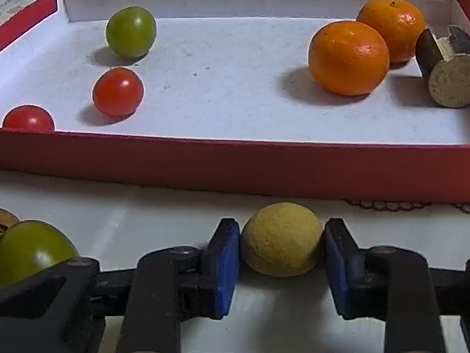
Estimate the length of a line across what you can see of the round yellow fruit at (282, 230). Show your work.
Physical size ≈ 2.4 cm
Endpoints: (275, 277), (287, 201)
Size in the image = √((287 - 275)² + (277 - 201)²) = 77 px
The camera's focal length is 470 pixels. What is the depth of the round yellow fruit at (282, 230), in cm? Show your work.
Depth = focal length × physical size / size in the image = 470 × 2.4 / 77 = 14.6 cm
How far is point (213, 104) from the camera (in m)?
0.250
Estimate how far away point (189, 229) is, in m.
0.179
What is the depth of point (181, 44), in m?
0.312
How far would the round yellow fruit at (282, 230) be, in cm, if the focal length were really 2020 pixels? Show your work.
Depth = focal length × physical size / size in the image = 2020 × 2.4 / 77 = 63.0 cm
